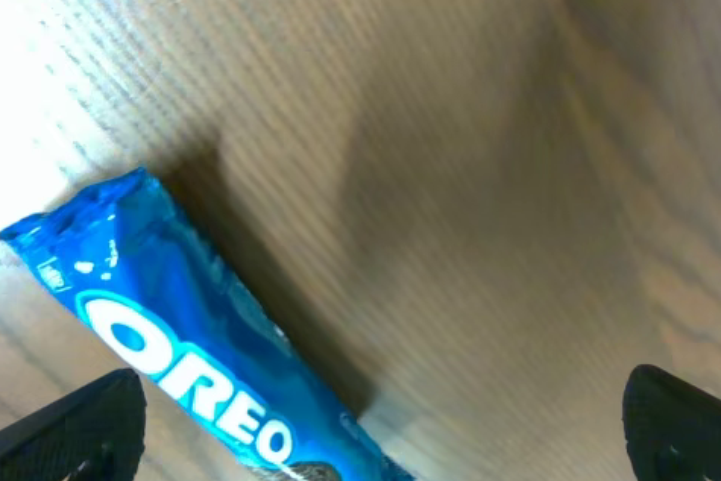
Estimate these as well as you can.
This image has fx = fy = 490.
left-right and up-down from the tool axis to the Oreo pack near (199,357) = 5.6 centimeters left, then 3.0 centimeters down
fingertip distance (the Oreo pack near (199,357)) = 8.1 centimeters
